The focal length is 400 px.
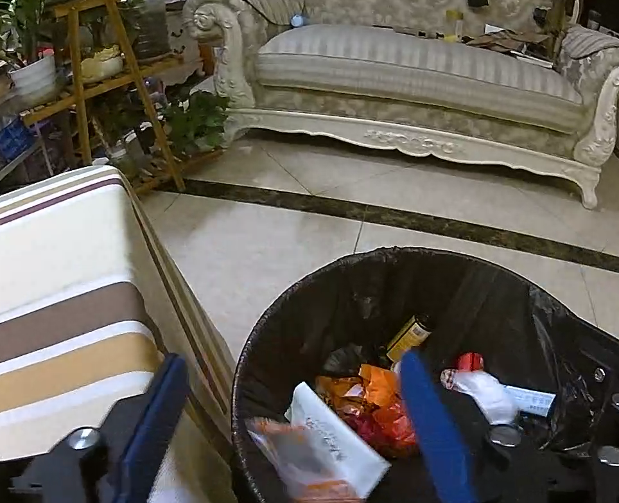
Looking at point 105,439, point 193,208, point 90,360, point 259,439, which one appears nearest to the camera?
point 105,439

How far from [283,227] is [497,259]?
0.687 m

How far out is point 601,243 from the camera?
1.196 m

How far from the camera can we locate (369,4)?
1.628 meters

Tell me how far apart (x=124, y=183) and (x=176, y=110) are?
45.95 inches

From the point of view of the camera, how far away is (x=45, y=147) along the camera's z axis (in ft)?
4.019

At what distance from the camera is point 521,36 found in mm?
1279

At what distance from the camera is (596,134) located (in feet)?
3.809

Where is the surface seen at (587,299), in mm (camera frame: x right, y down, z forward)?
(865, 141, 995)

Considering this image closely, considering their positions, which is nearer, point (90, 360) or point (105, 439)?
point (105, 439)

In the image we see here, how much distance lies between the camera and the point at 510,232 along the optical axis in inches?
48.51

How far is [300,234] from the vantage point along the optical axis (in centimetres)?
122.3

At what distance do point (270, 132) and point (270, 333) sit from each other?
1605mm

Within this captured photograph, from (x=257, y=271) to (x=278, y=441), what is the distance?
89.3 cm

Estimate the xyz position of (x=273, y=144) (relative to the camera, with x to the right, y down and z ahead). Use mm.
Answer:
(-152, -466, 1664)

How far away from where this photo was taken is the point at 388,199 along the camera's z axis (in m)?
1.366

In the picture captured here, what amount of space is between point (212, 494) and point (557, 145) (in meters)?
1.583

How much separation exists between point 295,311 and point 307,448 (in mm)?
111

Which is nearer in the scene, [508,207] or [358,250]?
[358,250]

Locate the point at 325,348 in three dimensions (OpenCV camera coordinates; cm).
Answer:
(1.5, 8.6, 34.4)

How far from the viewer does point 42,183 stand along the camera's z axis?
0.297 m

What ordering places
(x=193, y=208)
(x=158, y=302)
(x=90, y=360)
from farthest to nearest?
(x=193, y=208) → (x=158, y=302) → (x=90, y=360)

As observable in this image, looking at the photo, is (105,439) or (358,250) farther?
(358,250)
